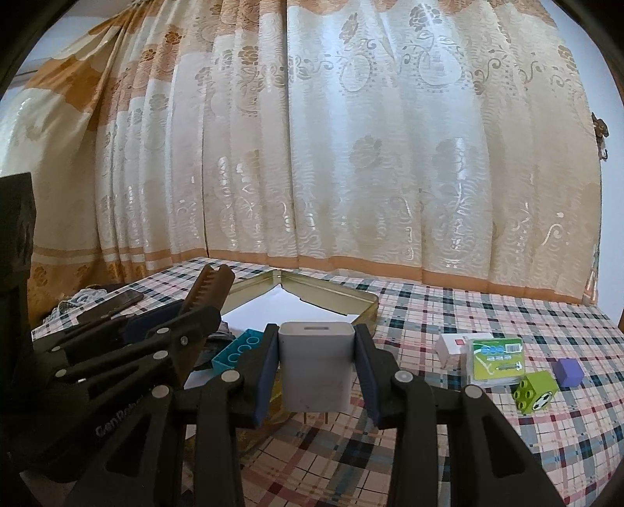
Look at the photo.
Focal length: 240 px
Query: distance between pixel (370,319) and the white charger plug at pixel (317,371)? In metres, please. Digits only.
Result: 0.189
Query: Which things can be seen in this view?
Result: Gripper, white plug-like block, open box, brown comb-like object, teal object, green pack, small white box, green and purple blocks, checked cloth, curtains
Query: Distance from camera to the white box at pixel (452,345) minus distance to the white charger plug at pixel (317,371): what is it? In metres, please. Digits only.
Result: 0.123
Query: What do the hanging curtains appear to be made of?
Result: Shiny woven fabric
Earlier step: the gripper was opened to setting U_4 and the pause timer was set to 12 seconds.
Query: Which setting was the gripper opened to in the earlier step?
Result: The gripper was opened to setting U_4.
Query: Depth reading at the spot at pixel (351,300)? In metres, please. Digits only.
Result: 0.338
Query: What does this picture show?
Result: A black gripper holds a white plug-like block over a checked cloth with an open box and small items on it, in front of patterned curtains.
